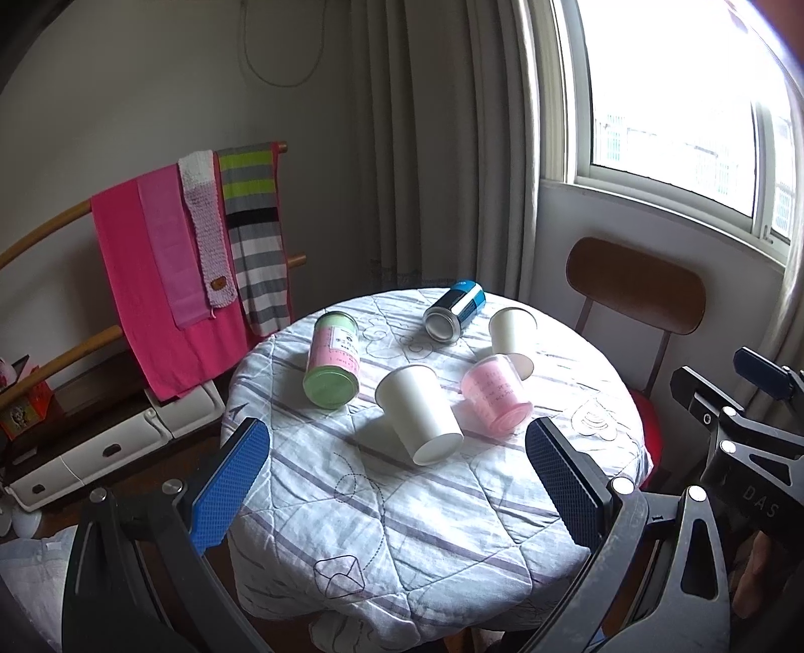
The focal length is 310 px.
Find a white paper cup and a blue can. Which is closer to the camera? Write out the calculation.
White paper cup: at (411, 398), depth ≈ 28.9 cm
Blue can: at (459, 305), depth ≈ 45.0 cm
Depths: 28.9 < 45.0
Closer: white paper cup
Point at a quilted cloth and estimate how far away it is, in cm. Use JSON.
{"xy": [403, 554], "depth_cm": 20.1}
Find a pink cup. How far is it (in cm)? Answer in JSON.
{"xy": [492, 386], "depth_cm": 30.0}
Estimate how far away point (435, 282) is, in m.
1.270
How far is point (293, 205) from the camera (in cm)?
130.5
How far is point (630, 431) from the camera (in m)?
0.277
